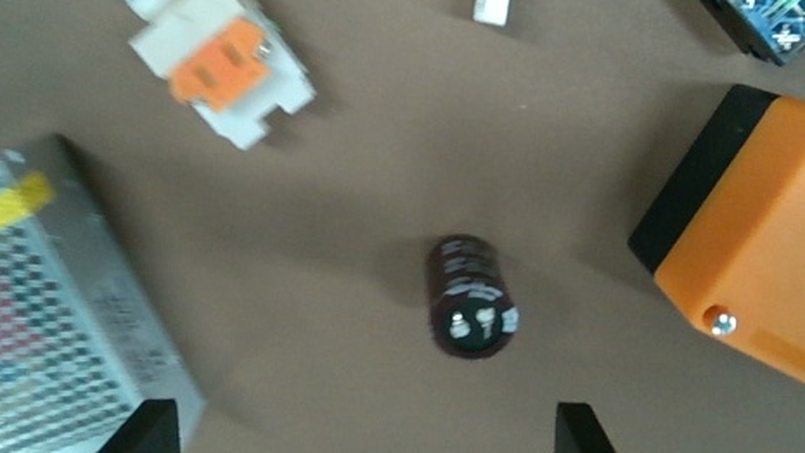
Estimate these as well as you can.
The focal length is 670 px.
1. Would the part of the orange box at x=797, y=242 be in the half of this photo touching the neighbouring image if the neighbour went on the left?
no
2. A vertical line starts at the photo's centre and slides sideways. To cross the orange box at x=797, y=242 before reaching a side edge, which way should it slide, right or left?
right
